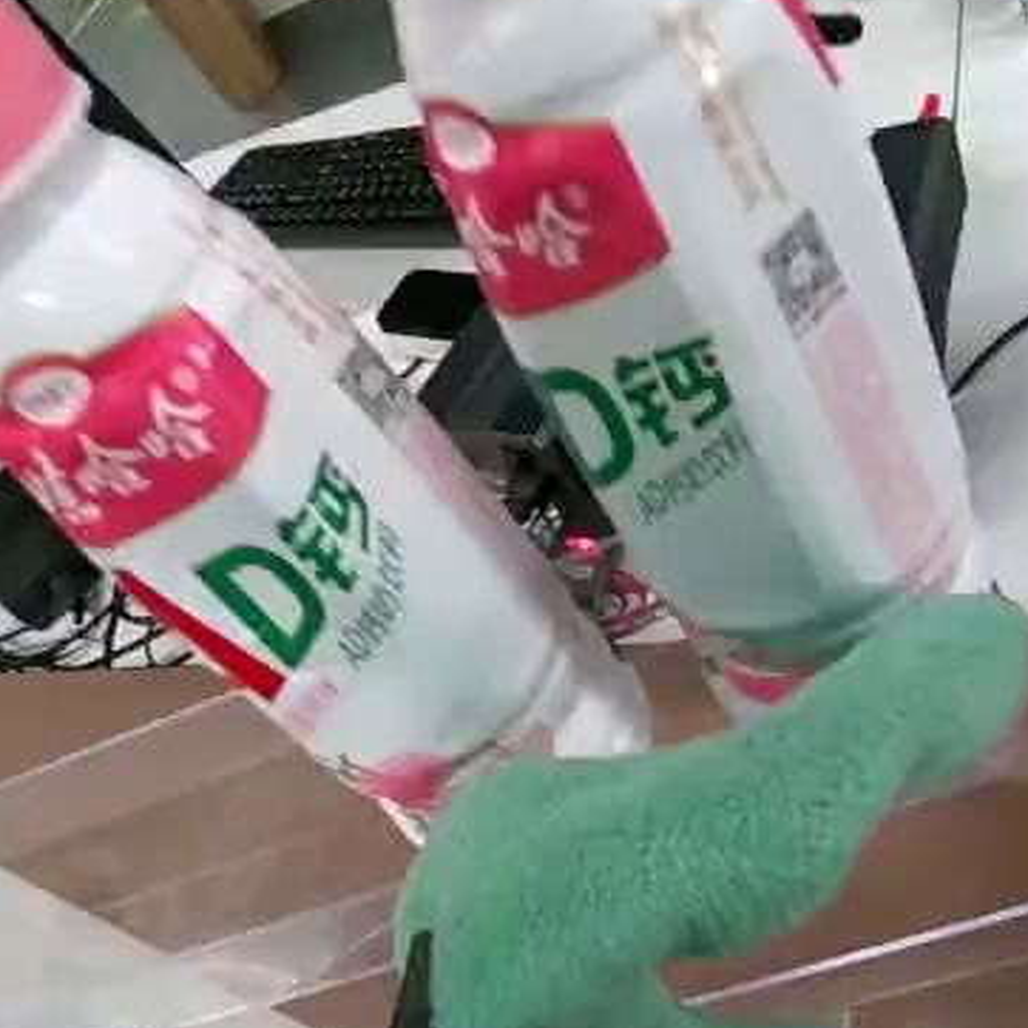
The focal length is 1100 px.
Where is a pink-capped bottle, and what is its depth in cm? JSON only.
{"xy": [197, 416], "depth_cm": 15.4}
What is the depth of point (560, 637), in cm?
22.2
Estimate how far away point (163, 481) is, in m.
0.16
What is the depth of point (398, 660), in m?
0.19
